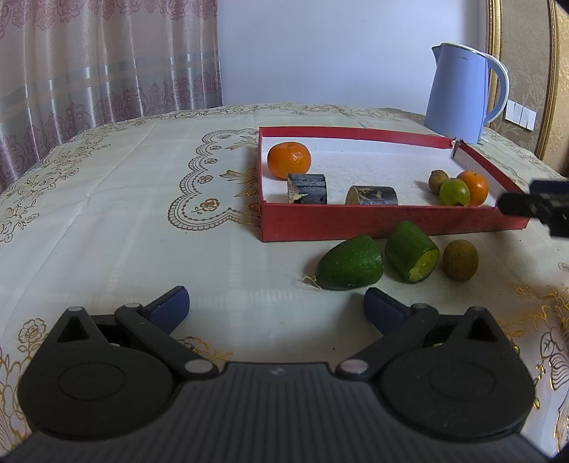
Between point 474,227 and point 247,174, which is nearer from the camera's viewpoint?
point 474,227

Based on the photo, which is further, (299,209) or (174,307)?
(299,209)

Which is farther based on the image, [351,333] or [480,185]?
[480,185]

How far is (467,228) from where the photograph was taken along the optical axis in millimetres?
198

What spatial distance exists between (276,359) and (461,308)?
125mm

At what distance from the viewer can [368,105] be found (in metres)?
1.047

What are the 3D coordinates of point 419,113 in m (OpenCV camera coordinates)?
(0.634, -0.509, 0.995)

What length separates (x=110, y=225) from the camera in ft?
0.683

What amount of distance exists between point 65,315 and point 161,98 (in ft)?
3.394

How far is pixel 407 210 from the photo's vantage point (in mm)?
178

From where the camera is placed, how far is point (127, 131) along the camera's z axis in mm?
456

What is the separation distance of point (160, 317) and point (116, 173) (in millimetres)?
273

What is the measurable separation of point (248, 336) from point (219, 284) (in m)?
0.042

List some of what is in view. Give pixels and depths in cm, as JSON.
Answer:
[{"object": "green round fruit", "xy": [454, 191], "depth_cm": 21.8}, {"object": "brown round fruit", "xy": [460, 259], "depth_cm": 15.3}, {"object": "tablecloth", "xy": [125, 199], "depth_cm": 24.4}, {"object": "small brownish fruit", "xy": [437, 181], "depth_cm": 24.8}]

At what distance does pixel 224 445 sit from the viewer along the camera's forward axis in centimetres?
3.6

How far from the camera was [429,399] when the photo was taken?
0.138 feet

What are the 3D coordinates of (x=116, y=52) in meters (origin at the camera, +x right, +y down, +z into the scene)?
(-0.552, -0.592, 0.634)

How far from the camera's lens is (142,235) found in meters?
0.199
